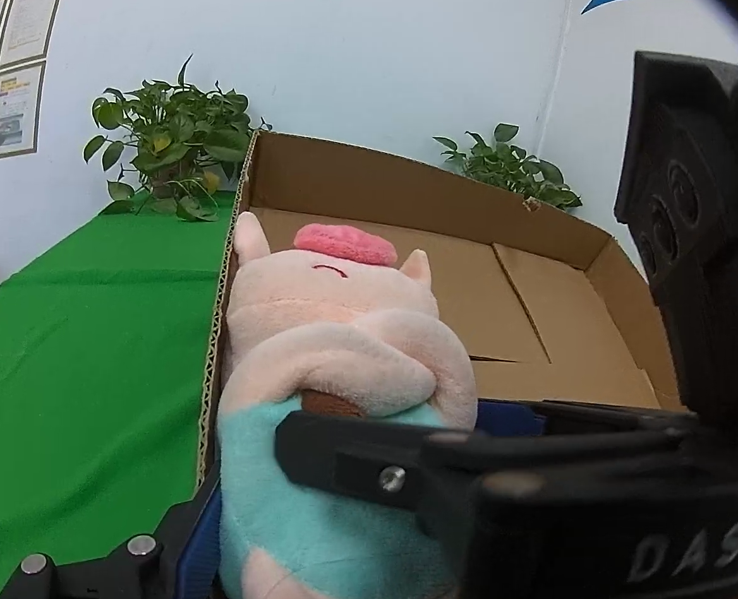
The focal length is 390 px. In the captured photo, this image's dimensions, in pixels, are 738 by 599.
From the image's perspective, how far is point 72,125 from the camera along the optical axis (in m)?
0.856

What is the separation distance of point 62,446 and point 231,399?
0.628 feet

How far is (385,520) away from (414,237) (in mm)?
319

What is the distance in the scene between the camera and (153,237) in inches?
22.61

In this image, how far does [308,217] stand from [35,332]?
29.4 centimetres

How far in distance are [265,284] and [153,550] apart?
91 mm

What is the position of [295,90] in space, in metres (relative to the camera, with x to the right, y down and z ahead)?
(-0.196, -0.621, 1.005)

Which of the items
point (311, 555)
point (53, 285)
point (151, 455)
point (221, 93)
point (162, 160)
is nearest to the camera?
point (311, 555)

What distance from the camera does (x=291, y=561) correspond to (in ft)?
0.239

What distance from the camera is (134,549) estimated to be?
6.0cm

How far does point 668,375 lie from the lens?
1.139 ft

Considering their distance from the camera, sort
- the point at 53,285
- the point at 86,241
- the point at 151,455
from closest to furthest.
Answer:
the point at 151,455
the point at 53,285
the point at 86,241

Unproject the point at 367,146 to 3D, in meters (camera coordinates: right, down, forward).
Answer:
(0.003, -0.473, 1.127)

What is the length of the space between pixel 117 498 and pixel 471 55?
135.2cm

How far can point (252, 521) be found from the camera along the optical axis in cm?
8.0

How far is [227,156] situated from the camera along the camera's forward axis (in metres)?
0.767

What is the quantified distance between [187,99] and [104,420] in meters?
0.902

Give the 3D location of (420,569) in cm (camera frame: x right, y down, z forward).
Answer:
(1.4, 6.3, 7.5)

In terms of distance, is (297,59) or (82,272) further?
(297,59)

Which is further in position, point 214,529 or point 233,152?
point 233,152

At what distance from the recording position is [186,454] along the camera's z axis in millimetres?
210

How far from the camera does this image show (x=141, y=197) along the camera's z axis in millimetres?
753

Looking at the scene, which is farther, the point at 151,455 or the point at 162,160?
the point at 162,160
